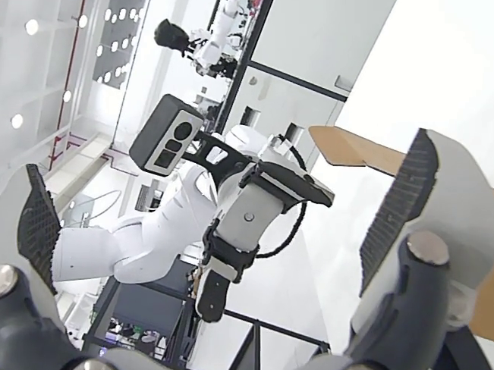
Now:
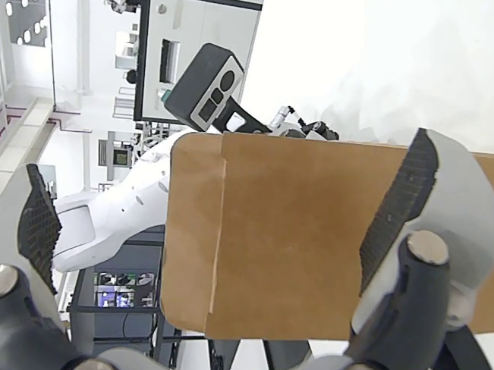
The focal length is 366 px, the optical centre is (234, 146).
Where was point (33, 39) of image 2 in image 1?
[111, 81]
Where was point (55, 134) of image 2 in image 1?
[104, 169]
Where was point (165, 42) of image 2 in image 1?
[248, 109]
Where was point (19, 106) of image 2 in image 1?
[81, 136]
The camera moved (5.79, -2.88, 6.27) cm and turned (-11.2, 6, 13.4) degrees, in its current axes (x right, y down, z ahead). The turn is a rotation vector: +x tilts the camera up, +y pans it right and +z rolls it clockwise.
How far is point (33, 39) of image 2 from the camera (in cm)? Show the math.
Match in image 1: (111, 81)
Lens distortion: small
Corrected for the turn = (111, 81) rotated by (11.2, -6, -13.4) degrees = (38, 38)
Shift in x = 38 - 33 = 5 px, too small to triangulate
Depth by eye ≈ 593.6 cm
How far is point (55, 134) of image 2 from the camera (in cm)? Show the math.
Match in image 1: (104, 169)
Lens distortion: small
Corrected for the turn = (104, 169) rotated by (11.2, -6, -13.4) degrees = (60, 133)
Shift in x = 60 - 55 = 5 px, too small to triangulate
Depth by eye ≈ 592.6 cm
